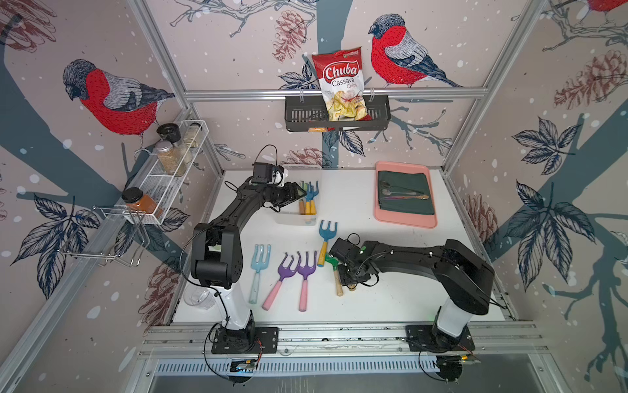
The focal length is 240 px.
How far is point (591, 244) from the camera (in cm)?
60.4
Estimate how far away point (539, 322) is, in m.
0.779
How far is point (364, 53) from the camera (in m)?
0.866
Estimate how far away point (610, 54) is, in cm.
55.6
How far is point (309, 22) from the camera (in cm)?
80.0
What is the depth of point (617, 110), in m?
0.546
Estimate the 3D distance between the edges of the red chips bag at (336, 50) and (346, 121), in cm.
24.2
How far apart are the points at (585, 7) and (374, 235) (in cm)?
89.3
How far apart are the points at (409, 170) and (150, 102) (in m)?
1.135
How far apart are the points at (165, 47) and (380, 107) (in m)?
0.802
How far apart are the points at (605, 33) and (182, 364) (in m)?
1.418
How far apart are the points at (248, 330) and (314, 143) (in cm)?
82.2
